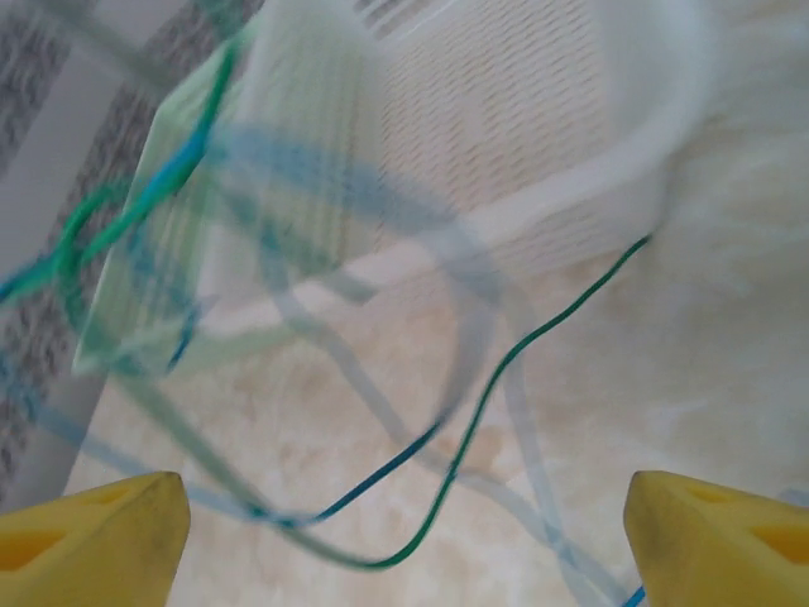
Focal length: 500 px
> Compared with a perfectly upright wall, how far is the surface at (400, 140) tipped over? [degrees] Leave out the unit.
89
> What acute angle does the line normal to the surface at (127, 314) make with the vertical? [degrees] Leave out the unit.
84
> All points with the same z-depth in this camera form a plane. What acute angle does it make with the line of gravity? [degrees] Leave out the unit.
45
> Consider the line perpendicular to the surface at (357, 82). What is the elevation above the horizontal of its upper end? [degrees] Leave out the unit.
16
